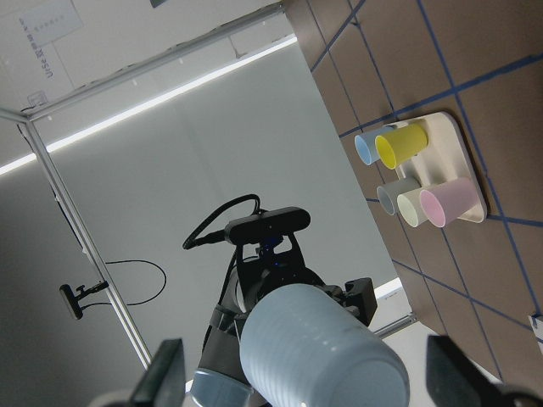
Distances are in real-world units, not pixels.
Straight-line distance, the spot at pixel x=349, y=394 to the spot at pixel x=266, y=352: 6.4 cm.
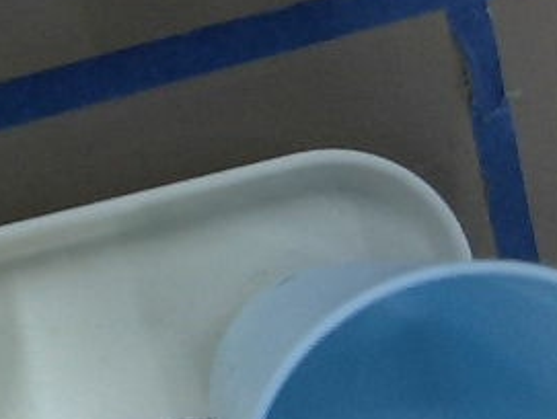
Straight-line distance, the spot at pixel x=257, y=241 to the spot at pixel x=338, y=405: 4.1 cm.
